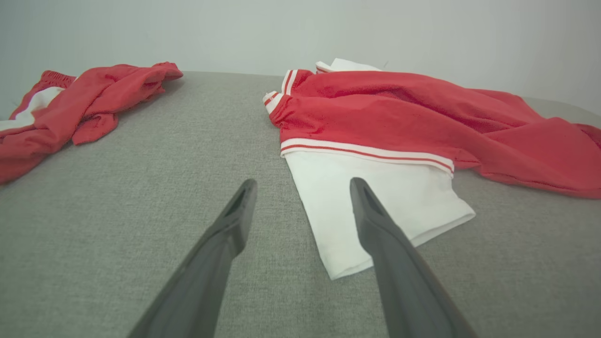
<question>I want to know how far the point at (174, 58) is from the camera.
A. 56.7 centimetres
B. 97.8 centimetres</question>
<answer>A</answer>
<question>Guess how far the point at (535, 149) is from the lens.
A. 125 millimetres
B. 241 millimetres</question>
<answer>B</answer>
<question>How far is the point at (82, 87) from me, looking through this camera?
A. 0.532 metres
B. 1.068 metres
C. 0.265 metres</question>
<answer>C</answer>
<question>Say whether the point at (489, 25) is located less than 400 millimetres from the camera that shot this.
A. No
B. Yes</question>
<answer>A</answer>
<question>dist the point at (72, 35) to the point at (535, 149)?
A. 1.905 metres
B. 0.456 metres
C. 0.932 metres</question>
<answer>C</answer>
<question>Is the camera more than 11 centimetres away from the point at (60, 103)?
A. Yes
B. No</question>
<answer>A</answer>
